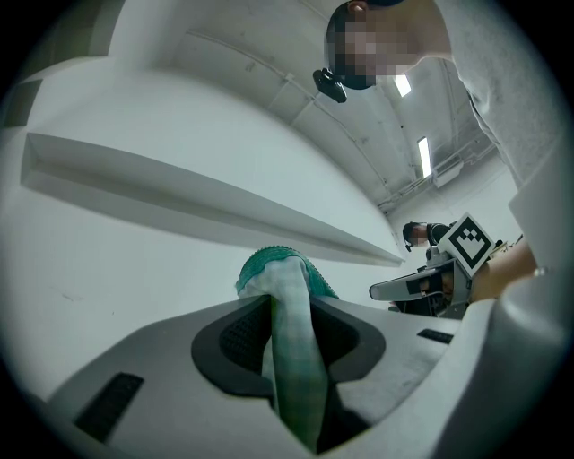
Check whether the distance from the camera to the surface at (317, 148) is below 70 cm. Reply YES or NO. NO.
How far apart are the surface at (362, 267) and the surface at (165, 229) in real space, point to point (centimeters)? 151.7 cm or so.
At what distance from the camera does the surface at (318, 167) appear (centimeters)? Close to 129.1 cm.
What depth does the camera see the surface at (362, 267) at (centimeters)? It's 122.9 cm away.
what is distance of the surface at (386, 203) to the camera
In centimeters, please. I'd say 335.2 cm.
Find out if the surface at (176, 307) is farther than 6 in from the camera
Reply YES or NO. YES.
